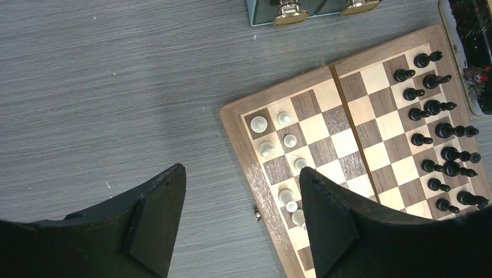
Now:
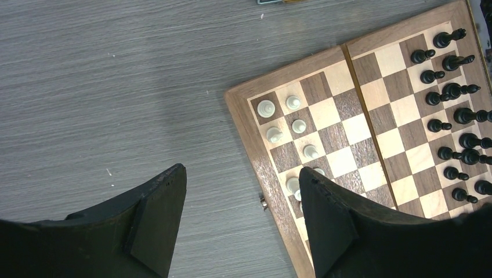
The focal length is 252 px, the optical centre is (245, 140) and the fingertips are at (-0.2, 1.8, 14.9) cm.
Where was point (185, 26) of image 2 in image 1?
[183, 46]
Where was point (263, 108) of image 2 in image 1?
[255, 124]
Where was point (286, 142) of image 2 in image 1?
[278, 156]
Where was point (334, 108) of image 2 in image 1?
[323, 123]
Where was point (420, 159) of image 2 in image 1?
[405, 171]
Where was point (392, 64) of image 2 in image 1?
[377, 82]
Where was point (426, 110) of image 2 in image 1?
[409, 125]
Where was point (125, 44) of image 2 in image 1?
[125, 63]
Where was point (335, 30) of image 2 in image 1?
[323, 50]
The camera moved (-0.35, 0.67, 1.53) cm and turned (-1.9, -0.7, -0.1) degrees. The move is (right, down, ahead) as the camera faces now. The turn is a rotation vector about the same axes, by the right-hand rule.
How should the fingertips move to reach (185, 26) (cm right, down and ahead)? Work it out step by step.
In image 1: (183, 46)
Lens distortion: small
Corrected for the turn = (183, 46) rotated by (1.9, 0.7, 0.1) degrees = (186, 37)
Shift in y = 37 − 26 = 11 px
Pixels from centre = 37 − 140 = -103 px
Depth = (focal length × move down − pixels from centre × move ahead) / shift = (252 × 0.67 − (-103) × 1.53) / 11 = (168.84 − (-157.59)) / 11 = 326.43 / 11 = 29.7 cm
Right of the camera ≈ -7.1 cm
Down from the camera ≈ -13.6 cm
Offset = (right, down, depth) − fingertips = (-7.1, -13.6, 29.7) − (-0.2, 1.8, 14.9) = (-6.9, -15.4, 14.8) cm
Would closing now pinch that exact spot? no
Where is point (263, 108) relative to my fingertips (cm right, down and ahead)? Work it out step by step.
In image 1: (255, 124)
Lens distortion: small
Corrected for the turn = (255, 124) rotated by (1.9, 0.7, 0.1) degrees = (258, 116)
Shift in y = 116 − 108 = 8 px, too small to triangulate
Depth ≈ 28.1 cm
Right of the camera = (x − centre x) × depth / focal length = (263 − 245) × 28.1 / 252 = 2.0 cm
Down from the camera = (y − centre y) × depth / focal length = (108 − 140) × 28.1 / 252 = -3.6 cm
Offset = (right, down, depth) − fingertips = (2.0, -3.6, 28.1) − (-0.2, 1.8, 14.9) = (2.2, -5.4, 13.2) cm
Would closing now pinch that exact spot? no
